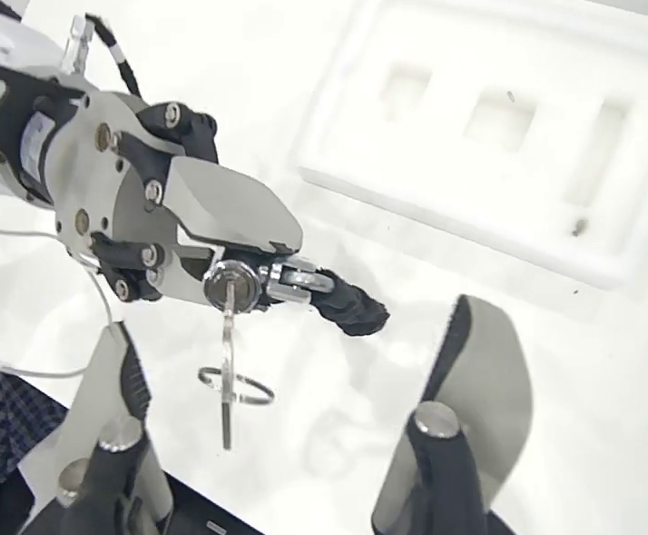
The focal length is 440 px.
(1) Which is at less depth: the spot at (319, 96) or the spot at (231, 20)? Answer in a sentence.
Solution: Between the spot at (319, 96) and the spot at (231, 20), the one closer to the camera is the spot at (319, 96).
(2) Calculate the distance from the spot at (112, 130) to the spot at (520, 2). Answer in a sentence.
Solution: In the real scene, the spot at (112, 130) and the spot at (520, 2) are separated by 39.0 cm, point to point.
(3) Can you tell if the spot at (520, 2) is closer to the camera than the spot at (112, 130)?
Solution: No.
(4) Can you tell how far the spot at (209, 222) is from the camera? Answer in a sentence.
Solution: From the lens, the spot at (209, 222) is about 14.1 cm away.
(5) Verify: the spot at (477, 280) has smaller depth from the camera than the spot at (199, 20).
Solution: Yes.
